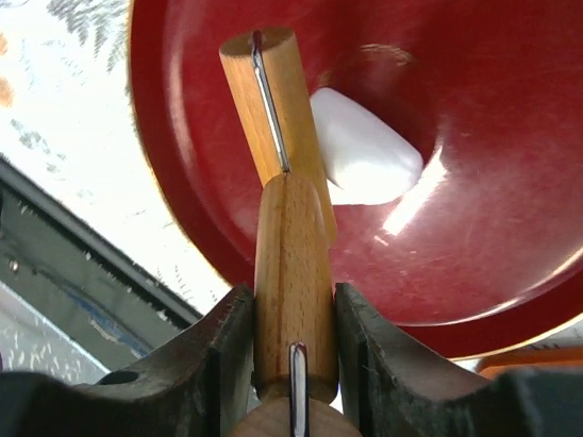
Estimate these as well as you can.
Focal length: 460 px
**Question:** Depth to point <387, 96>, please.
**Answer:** 252 mm

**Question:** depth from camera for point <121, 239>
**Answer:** 389 mm

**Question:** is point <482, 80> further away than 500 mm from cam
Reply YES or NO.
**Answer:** NO

